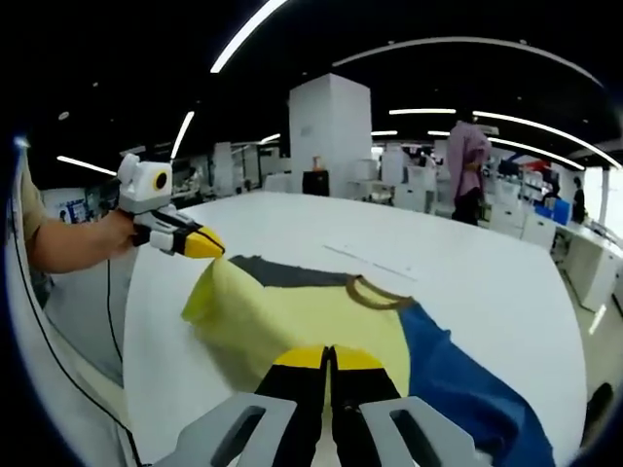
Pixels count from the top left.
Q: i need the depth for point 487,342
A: 0.22 m
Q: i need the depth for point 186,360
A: 0.22 m
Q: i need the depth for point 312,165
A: 2.99 m
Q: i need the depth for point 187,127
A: 3.84 m
